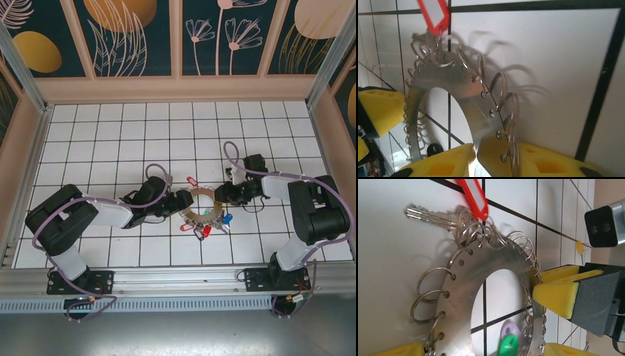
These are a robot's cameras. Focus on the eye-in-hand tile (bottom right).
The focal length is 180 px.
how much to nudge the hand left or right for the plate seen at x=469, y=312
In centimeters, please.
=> The lateral move that lines the hand up with the plate seen at x=469, y=312 is 1.0 cm left.
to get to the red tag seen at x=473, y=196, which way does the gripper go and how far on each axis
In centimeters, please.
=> The move that takes the tool tip to the red tag seen at x=473, y=196, in its own frame, is 0.7 cm left, 7.4 cm up and 6.4 cm forward.
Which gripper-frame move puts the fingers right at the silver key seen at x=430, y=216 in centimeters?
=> In gripper coordinates, the offset from the fingertips to the silver key seen at x=430, y=216 is 3.0 cm left, 6.3 cm up and 3.9 cm forward.
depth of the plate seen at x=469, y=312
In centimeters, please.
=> The depth of the plate seen at x=469, y=312 is 11.6 cm.
